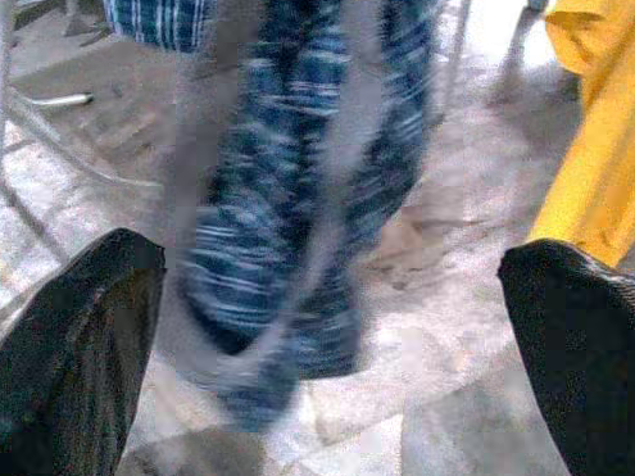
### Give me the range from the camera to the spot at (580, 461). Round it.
About 8 centimetres.

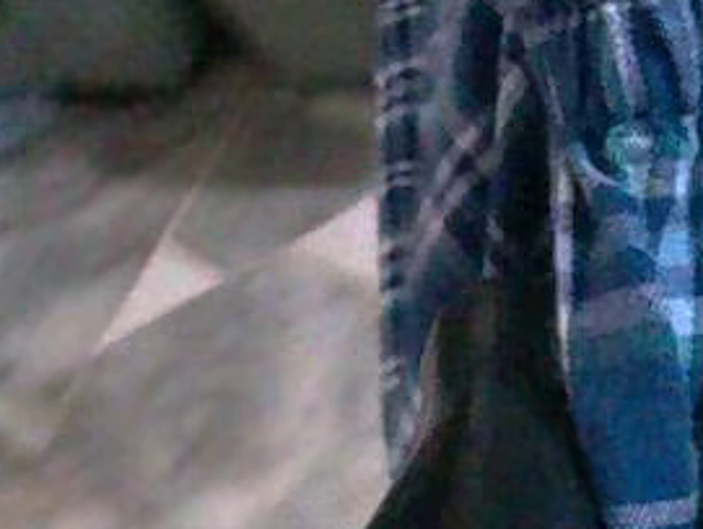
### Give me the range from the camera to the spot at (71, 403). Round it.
About 100 centimetres.

